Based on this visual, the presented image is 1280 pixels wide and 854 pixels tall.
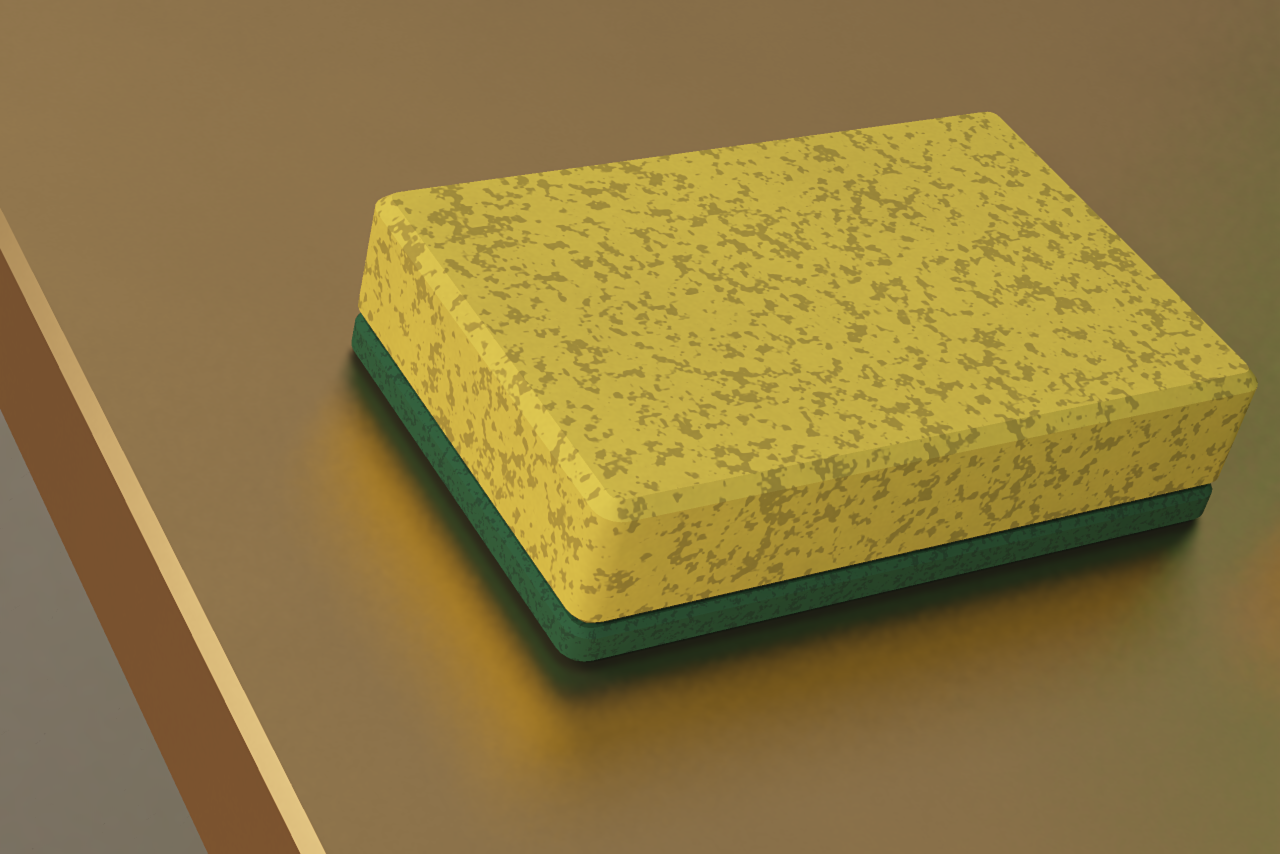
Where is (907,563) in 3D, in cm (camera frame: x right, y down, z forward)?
(3.7, 1.9, 39.1)

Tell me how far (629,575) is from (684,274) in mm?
53

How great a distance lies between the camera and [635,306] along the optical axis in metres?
0.387

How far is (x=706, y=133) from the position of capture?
477 millimetres

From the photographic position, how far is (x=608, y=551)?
35.7cm

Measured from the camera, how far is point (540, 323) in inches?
14.94

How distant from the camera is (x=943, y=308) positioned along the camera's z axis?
40.2 centimetres

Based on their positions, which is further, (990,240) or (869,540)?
(990,240)

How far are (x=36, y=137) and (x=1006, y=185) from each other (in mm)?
149

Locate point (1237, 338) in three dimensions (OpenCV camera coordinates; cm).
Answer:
(9.7, -1.4, 46.1)

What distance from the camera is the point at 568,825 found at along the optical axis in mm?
347

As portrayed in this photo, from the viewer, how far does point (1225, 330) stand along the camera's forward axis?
462 mm

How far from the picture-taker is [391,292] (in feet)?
1.298

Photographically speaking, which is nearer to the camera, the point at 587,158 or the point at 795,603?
the point at 795,603

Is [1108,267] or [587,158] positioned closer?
[1108,267]

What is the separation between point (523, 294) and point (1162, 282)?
99 mm

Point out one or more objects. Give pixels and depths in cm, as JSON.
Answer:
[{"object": "sponge", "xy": [787, 374], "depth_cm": 38.2}]

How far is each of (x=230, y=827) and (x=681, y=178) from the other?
0.118m
